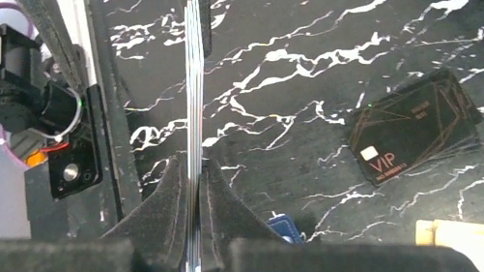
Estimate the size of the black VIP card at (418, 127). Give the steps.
Real size ≈ 10.0 cm
Edge pixels: (358, 158), (472, 101)
Size in the image = √((472 - 358)² + (158 - 101)²) = 127 px
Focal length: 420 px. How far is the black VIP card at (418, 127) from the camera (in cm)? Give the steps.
Distance = focal length × real size / size in the image = 420 × 10.0 / 127 = 33.1 cm
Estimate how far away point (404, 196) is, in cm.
33.6
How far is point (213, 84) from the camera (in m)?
0.451
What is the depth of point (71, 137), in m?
0.506
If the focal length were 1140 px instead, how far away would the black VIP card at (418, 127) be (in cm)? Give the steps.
Distance = focal length × real size / size in the image = 1140 × 10.0 / 127 = 89.8 cm
